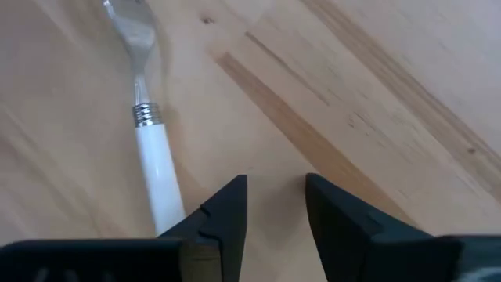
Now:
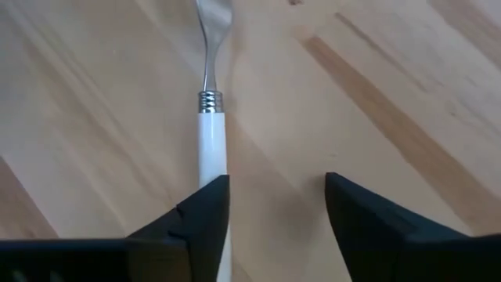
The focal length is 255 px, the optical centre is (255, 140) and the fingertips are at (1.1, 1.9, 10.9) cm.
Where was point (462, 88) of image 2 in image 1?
[356, 101]
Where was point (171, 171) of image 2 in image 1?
[99, 196]
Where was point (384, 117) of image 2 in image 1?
[294, 130]
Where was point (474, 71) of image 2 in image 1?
[365, 86]
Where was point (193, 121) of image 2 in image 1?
[130, 138]
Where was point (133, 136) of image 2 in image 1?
[56, 160]
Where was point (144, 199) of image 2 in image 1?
[69, 225]
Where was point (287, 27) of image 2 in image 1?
[202, 43]
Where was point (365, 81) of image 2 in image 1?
[276, 96]
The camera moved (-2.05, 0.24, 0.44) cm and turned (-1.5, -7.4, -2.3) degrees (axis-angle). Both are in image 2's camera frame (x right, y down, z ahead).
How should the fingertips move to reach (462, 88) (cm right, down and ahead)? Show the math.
Match in image 1: (356, 101)
Lens distortion: small
With the camera's turn undone = (356, 101) rotated by (1.5, 7.4, 2.3) degrees = (399, 96)
Shift in x = 399 - 462 = -63 px
Pixels from centre = 399 - 255 = 144 px
Depth = (focal length * move right - pixels from centre * move ahead) / shift = (255 * (-2.05) - 144 * 0.44) / (-63) = (-522.75 - 63.36) / (-63) = -586.11 / (-63) = 9.3 cm
Right of the camera = (x - centre x) * depth / focal length = (462 - 255) * 9.3 / 255 = 7.5 cm
Down from the camera = (y - centre y) * depth / focal length = (88 - 140) * 9.3 / 255 = -1.9 cm
Offset = (right, down, depth) - fingertips = (7.5, -1.9, 9.3) - (1.1, 1.9, 10.9) = (6.4, -3.8, -1.6) cm
Is that point where the fingertips would close? no
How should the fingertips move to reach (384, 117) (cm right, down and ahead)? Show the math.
Match in image 1: (294, 130)
Lens distortion: small
With the camera's turn undone = (294, 130) rotated by (1.5, 7.4, 2.3) degrees = (329, 125)
Shift in x = 329 - 384 = -55 px
Pixels from centre = 329 - 255 = 74 px
Depth = (focal length * move right - pixels from centre * move ahead) / shift = (255 * (-2.05) - 74 * 0.44) / (-55) = (-522.75 - 32.56) / (-55) = -555.31 / (-55) = 10.1 cm
Right of the camera = (x - centre x) * depth / focal length = (384 - 255) * 10.1 / 255 = 5.1 cm
Down from the camera = (y - centre y) * depth / focal length = (117 - 140) * 10.1 / 255 = -0.9 cm
Offset = (right, down, depth) - fingertips = (5.1, -0.9, 10.1) - (1.1, 1.9, 10.9) = (4.0, -2.8, -0.8) cm
Is that point where the fingertips would close? no
